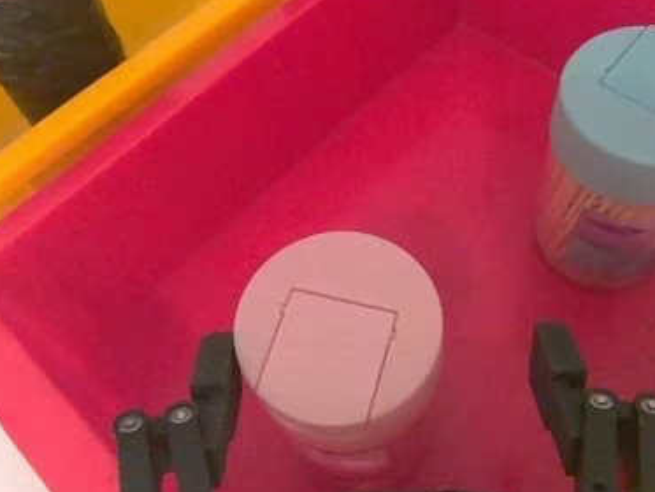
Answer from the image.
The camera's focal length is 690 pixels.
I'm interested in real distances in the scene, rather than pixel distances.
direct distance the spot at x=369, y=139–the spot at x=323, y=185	2.8 cm.
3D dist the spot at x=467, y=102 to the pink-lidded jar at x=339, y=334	15.7 cm.
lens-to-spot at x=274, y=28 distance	23.4 cm.
